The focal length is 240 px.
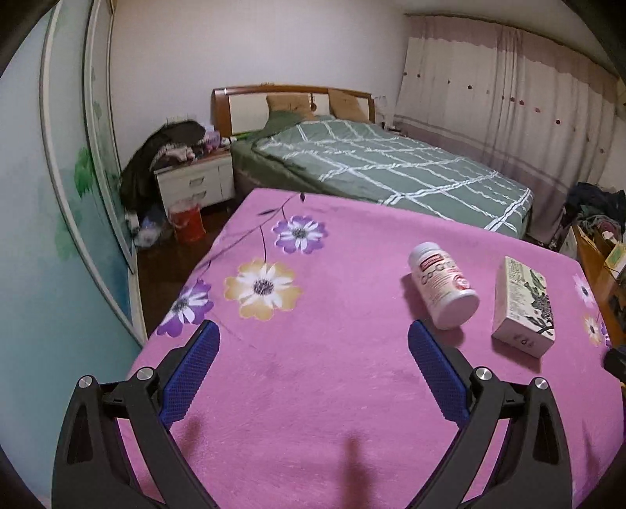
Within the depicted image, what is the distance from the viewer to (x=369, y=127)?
2181 mm

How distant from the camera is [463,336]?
0.181 metres

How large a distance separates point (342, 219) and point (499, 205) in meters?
1.096

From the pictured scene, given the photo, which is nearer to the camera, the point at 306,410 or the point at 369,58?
the point at 306,410

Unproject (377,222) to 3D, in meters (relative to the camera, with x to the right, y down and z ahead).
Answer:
(0.087, -0.046, 0.302)

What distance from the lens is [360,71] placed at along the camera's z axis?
7.161 ft

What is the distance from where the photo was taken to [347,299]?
0.711ft

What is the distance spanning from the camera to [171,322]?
185mm

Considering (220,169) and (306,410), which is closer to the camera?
(306,410)

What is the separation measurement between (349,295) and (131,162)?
1916 millimetres

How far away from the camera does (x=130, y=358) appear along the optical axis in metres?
0.598

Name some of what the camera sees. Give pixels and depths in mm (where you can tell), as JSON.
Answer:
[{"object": "printed box", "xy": [522, 304]}, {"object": "white bottle", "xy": [444, 290], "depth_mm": 176}]

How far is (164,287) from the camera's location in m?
1.223

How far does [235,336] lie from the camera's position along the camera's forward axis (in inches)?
7.11

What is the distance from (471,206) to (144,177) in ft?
6.400

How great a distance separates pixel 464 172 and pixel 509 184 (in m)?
0.464

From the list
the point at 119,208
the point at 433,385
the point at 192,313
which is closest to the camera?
the point at 433,385

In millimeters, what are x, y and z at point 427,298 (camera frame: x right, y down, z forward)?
(104, 36, 193)
